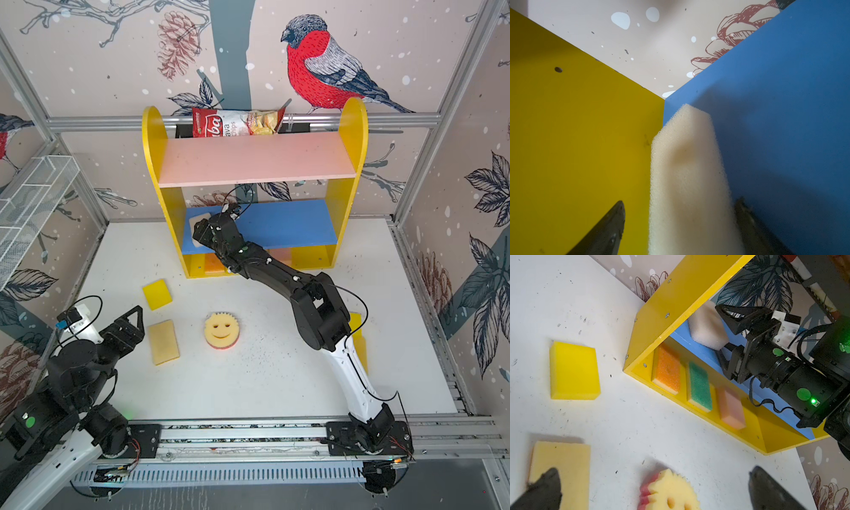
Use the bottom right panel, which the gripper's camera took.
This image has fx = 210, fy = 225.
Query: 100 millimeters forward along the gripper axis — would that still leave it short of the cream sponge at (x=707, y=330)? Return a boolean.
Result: true
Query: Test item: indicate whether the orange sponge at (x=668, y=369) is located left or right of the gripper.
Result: right
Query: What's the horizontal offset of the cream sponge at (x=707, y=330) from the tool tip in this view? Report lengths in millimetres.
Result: right: 102 millimeters
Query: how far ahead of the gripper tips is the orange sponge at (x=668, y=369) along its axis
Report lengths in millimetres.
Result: 353 millimeters
